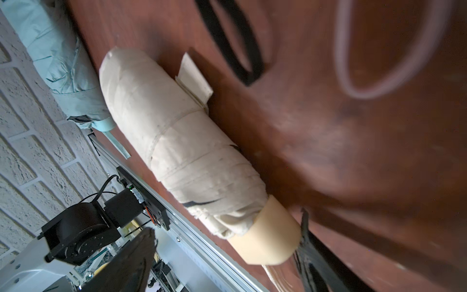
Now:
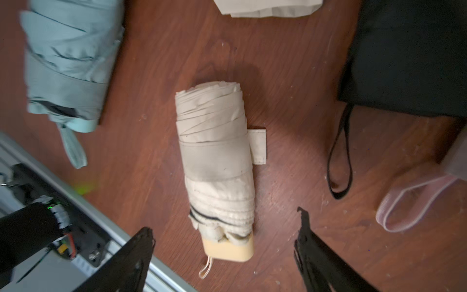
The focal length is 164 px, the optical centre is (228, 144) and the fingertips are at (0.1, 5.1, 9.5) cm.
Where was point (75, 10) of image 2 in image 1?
[38, 44]
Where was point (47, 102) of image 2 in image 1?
[71, 117]
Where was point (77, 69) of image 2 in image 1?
[66, 85]
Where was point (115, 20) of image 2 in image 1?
[62, 32]
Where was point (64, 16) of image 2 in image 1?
[38, 53]
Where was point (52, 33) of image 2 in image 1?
[42, 69]
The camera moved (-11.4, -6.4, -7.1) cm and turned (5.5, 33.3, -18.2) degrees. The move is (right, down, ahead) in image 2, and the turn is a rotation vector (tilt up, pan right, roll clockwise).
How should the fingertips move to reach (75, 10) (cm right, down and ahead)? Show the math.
Same point in image 1: (38, 44)
Lens distortion: small
With the camera's turn undone = (38, 44) rotated by (-5.5, -33.3, 18.2) degrees = (-412, -322)
Shift in x = -412 - 75 = -487 px
Pixels from centre = -412 - 228 = -640 px
Depth = (focal length * move right - pixels from centre * move ahead) / shift = (164 * (-11.4) - (-640) * (-7.1)) / (-487) = (-1869.6 - 4544) / (-487) = -6413.6 / (-487) = 13.2 cm
Right of the camera ~ -12.4 cm
Down from the camera ~ -10.2 cm
Offset = (right, down, depth) - fingertips = (-12.4, -10.2, 13.2) - (0.1, 5.1, 9.5) = (-12.5, -15.3, 3.7) cm
Is that point where the fingertips would close? no
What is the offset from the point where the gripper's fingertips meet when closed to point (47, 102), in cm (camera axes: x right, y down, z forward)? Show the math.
Same point in image 1: (71, 117)
Lens distortion: small
With the camera's turn undone = (71, 117) rotated by (-5.5, -33.3, 18.2) degrees = (-347, -67)
Shift in x = -347 - 47 = -394 px
Pixels from centre = -347 - 228 = -575 px
Depth = (focal length * move right - pixels from centre * move ahead) / shift = (164 * (-11.4) - (-575) * (-7.1)) / (-394) = (-1869.6 - 4082.5) / (-394) = -5952.1 / (-394) = 15.1 cm
Right of the camera ~ -16.7 cm
Down from the camera ~ -3.6 cm
Offset = (right, down, depth) - fingertips = (-16.7, -3.6, 15.1) - (0.1, 5.1, 9.5) = (-16.8, -8.7, 5.6) cm
Is that point where the fingertips would close? no
